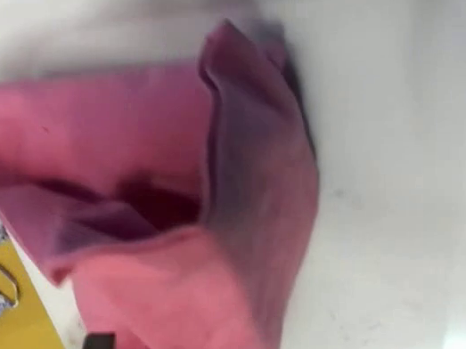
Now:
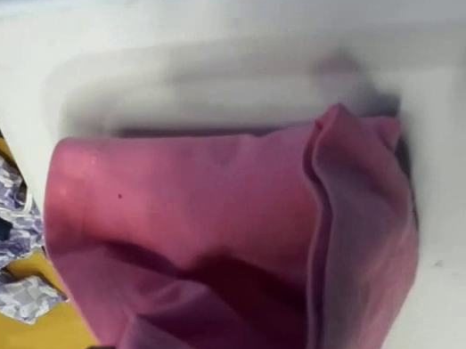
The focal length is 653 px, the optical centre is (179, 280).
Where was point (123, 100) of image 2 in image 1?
[45, 47]
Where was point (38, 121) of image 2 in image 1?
out of view
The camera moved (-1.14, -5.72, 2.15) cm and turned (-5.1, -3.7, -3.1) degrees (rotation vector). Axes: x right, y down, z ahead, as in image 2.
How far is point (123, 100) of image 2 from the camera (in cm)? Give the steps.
Same point in image 1: (45, 47)
Lens distortion: small
Without the rotation = (45, 47) rotated by (5.1, 3.7, 3.1) degrees = (99, -24)
Disparity in y = -24 - 100 = -124 px
Pixels from centre = -24 - 280 = -304 px
Depth = (focal length * move down - pixels from centre * move ahead) / disparity = (653 * (-5.72) - (-304) * 2.15) / (-124) = (-3735.16 - (-653.6)) / (-124) = -3081.56 / (-124) = 24.9 cm
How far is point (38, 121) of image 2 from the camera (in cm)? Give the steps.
Same point in image 1: out of view, so can't triangulate
Depth by eye: about 26.5 cm
